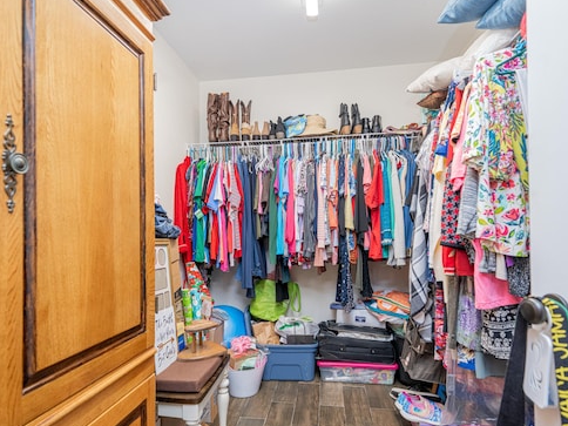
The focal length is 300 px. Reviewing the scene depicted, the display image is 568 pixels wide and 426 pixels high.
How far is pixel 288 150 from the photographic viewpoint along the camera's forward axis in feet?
8.25

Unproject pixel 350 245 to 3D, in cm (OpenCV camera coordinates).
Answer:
(49, 25, 226)

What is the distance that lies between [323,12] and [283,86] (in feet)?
2.91

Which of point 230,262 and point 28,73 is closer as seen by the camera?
point 28,73

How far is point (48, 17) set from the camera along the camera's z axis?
53cm

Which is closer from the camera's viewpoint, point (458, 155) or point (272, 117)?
point (458, 155)

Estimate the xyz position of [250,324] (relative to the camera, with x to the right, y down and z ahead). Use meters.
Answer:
(-0.30, 0.98, 2.62)

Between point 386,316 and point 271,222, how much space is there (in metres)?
1.16

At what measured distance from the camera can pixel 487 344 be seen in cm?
110

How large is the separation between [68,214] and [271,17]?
2.00 meters

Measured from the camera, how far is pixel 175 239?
64.0 inches

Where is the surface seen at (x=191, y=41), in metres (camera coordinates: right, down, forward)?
(-0.70, -1.29, 2.32)

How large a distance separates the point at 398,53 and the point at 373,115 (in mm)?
503

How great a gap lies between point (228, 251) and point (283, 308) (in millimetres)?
769

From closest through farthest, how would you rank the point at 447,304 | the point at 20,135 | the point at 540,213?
the point at 20,135 < the point at 540,213 < the point at 447,304

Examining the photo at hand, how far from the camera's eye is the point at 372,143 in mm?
2486

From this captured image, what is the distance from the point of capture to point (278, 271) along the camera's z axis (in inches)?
96.1

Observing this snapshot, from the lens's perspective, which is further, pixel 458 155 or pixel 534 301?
pixel 458 155

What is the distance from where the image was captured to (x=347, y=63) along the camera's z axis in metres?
2.69

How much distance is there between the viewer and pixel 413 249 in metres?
1.79

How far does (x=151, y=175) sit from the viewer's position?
861mm

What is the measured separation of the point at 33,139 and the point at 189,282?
1.60m

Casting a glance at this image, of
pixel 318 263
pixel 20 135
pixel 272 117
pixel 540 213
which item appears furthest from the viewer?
pixel 272 117
